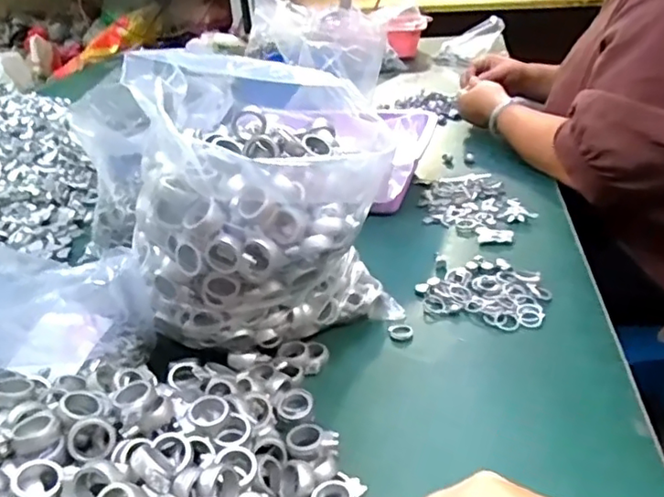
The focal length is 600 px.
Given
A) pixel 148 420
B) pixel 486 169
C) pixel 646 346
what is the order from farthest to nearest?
pixel 646 346 → pixel 486 169 → pixel 148 420

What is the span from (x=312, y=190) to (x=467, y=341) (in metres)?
0.197

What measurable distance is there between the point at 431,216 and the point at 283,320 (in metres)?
0.316

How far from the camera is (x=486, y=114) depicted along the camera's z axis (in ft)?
3.088

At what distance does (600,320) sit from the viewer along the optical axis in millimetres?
516

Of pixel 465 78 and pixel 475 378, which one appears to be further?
pixel 465 78

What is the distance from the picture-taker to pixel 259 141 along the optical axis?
430 millimetres

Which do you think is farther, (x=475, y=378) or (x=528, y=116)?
(x=528, y=116)

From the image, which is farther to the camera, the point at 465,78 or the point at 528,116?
the point at 465,78

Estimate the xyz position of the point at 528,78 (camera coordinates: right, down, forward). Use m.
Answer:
(0.339, -0.295, 1.036)

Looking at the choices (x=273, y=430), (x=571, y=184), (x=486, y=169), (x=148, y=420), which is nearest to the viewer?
(x=148, y=420)

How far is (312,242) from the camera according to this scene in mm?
412

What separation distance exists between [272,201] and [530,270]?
30.1cm

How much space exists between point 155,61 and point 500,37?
49.29 inches

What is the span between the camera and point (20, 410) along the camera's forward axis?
1.214 feet

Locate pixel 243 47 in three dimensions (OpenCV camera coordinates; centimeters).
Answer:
(-24.6, -56.1, 166.8)

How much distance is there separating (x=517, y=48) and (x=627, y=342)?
1522 mm

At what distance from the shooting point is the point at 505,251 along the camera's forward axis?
63.2 centimetres

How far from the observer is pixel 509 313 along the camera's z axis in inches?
21.09

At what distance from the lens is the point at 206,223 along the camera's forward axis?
0.394 meters

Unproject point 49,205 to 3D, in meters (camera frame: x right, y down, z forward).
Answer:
(-0.381, -0.059, 0.808)

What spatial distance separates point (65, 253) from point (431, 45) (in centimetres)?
123.8

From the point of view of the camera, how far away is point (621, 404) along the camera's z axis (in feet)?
1.384
